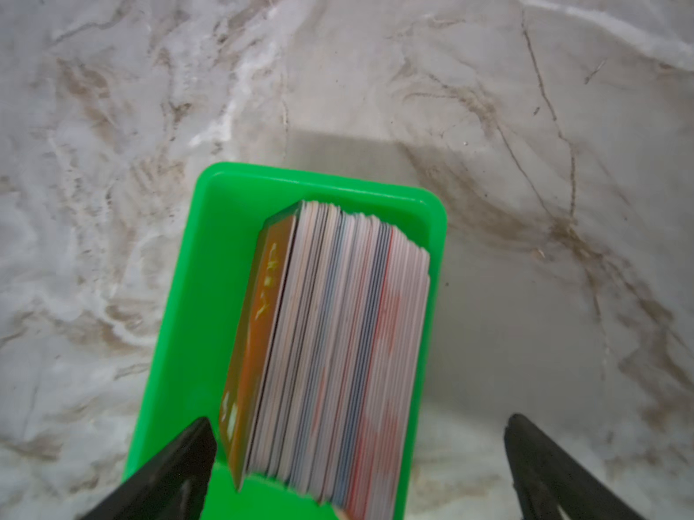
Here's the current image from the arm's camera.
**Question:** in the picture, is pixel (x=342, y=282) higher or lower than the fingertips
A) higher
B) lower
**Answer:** A

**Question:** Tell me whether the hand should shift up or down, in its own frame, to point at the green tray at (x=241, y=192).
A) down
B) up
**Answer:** B

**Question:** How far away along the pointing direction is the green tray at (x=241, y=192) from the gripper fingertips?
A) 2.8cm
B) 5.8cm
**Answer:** B

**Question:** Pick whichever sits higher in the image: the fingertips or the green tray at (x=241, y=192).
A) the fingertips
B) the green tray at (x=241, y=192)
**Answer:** B

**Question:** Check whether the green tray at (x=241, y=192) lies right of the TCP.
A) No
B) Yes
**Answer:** A

